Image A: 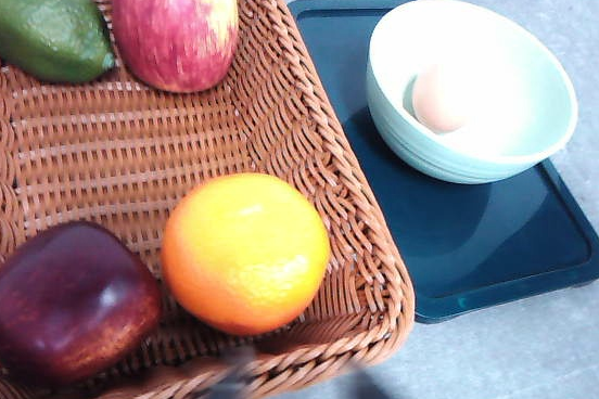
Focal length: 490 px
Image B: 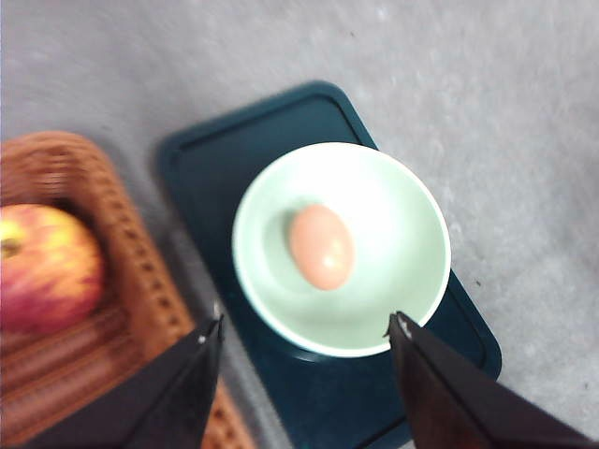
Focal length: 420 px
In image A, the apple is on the left.
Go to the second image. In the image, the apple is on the left.
